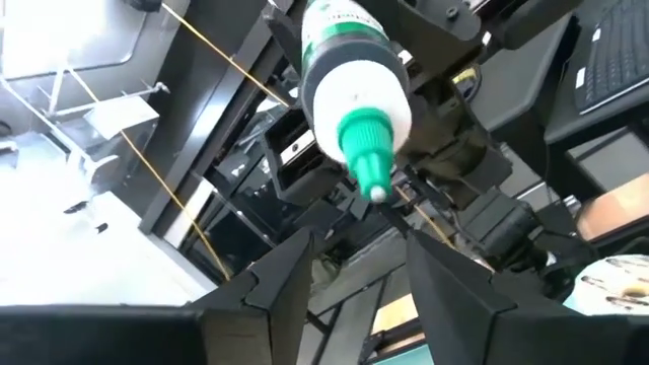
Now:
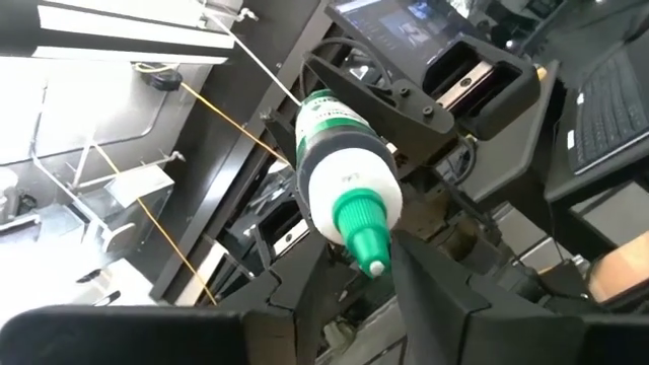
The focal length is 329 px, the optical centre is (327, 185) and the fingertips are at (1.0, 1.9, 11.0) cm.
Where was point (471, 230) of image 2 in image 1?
[480, 142]
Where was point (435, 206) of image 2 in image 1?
[447, 120]
